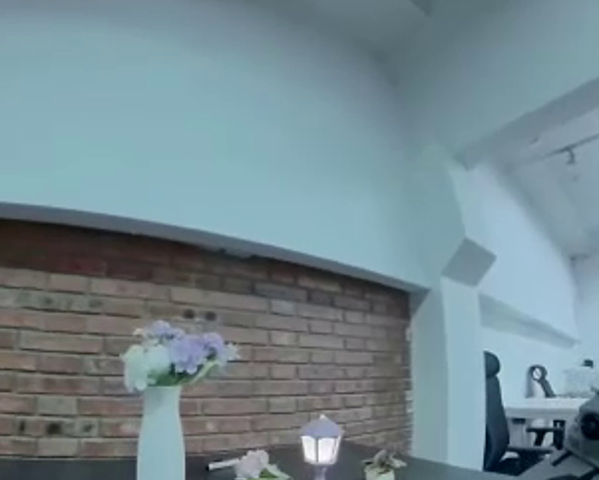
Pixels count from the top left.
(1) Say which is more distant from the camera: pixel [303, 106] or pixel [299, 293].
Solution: Pixel [303, 106]
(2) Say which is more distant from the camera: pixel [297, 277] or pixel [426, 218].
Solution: Pixel [426, 218]
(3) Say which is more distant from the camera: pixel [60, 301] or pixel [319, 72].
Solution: Pixel [319, 72]
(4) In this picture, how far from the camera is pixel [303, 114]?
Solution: Roughly 1.35 m
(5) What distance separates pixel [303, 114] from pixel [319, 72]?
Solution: Roughly 0.41 m
